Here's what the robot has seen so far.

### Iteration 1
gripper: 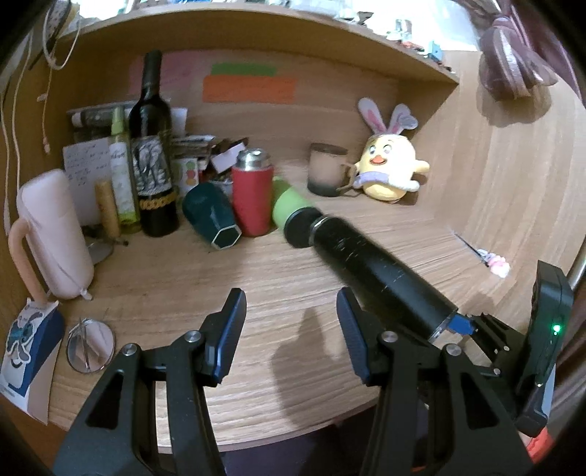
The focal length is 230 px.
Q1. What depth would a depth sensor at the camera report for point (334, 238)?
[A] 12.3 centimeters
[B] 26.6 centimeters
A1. [B]

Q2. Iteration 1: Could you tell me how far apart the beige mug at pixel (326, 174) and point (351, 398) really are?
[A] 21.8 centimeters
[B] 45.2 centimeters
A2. [B]


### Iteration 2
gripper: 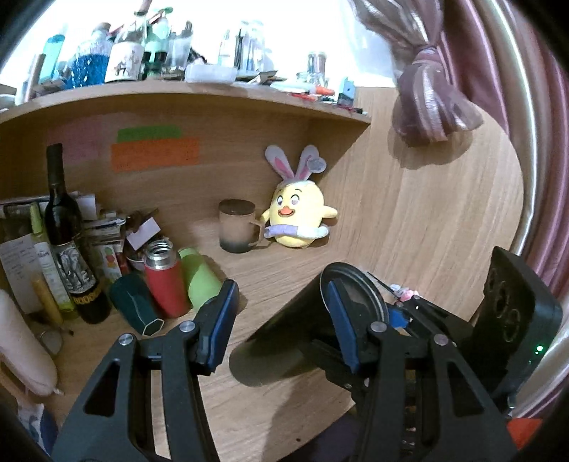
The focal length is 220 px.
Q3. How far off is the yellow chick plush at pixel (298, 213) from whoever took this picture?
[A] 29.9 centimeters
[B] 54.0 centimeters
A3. [B]


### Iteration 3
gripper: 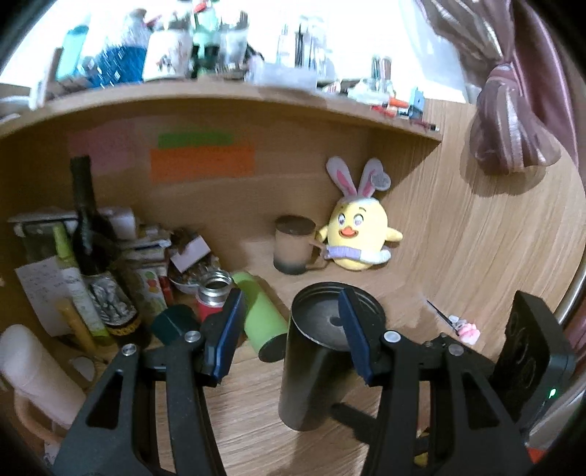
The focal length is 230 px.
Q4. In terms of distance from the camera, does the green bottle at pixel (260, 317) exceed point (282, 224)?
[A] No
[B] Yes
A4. [A]

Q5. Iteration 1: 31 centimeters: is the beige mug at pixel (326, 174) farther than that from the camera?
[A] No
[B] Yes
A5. [B]

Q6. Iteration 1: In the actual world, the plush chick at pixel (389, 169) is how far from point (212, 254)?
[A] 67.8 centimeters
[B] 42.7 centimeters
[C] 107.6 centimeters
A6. [B]


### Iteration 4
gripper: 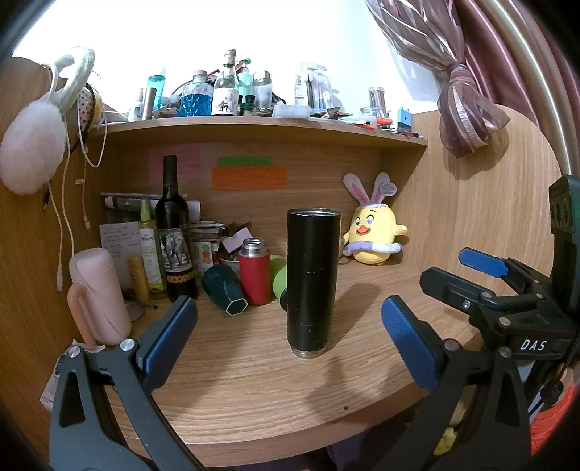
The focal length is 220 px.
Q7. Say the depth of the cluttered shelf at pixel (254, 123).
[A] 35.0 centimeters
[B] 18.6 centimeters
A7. [A]

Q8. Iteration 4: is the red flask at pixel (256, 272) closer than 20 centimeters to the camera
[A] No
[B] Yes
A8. [A]

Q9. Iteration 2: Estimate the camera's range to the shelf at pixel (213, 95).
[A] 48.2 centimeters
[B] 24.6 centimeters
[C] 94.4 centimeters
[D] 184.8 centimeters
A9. [B]

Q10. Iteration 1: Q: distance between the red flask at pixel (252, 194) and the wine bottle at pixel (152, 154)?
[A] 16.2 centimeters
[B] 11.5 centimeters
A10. [A]

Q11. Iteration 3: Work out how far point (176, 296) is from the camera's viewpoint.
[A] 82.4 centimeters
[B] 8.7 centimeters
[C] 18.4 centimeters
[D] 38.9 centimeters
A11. [D]

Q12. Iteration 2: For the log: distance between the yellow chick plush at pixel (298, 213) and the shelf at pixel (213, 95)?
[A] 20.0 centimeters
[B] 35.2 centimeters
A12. [B]

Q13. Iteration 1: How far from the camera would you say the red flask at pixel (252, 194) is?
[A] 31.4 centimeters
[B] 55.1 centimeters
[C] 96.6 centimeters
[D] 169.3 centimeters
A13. [A]

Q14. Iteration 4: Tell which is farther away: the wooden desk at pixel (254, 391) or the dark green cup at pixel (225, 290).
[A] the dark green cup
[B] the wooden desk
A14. [A]

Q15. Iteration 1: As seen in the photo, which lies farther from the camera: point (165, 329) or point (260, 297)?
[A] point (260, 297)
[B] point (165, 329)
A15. [A]

